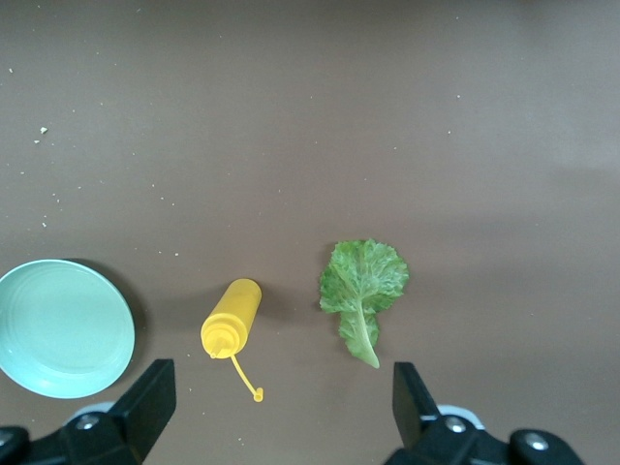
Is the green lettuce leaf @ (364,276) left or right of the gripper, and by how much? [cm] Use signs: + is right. 8.3
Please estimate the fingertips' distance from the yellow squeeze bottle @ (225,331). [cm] 22.0
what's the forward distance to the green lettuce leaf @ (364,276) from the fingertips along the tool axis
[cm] 33.2
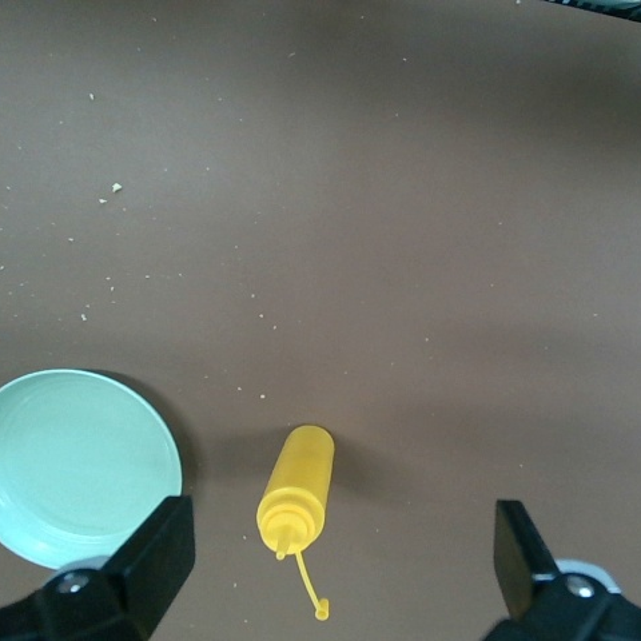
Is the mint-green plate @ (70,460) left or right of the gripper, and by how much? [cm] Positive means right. -28.8
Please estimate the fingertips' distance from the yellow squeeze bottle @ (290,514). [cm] 21.1
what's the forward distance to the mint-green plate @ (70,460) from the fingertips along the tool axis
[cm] 32.1
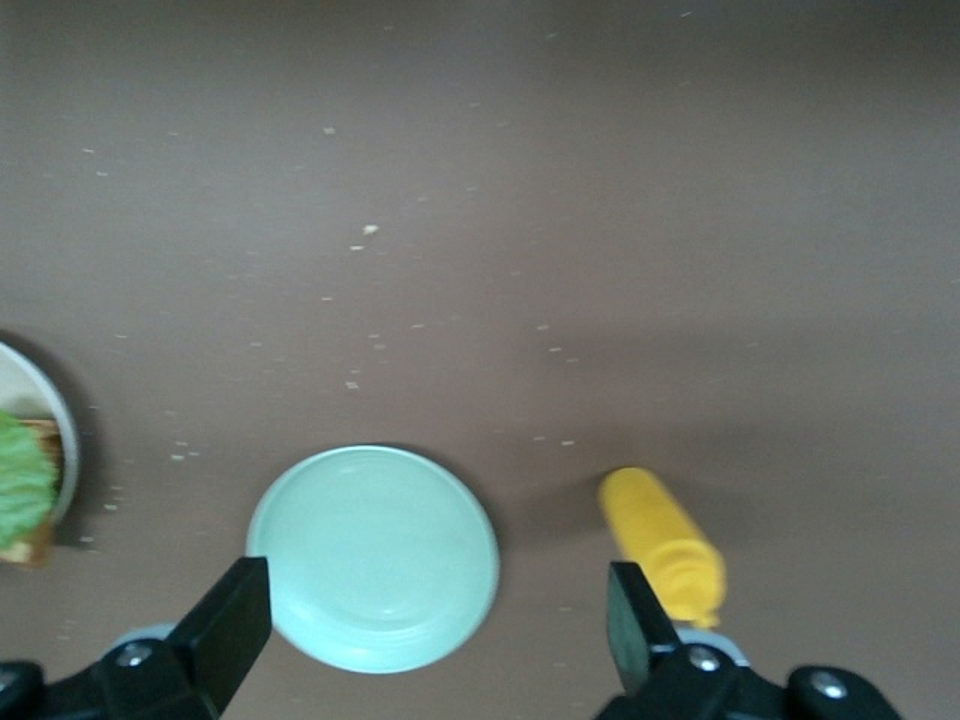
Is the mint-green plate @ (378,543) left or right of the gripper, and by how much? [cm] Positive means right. -7.4
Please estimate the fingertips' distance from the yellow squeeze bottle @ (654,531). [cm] 23.5
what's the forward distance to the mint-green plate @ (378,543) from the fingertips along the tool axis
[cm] 31.0
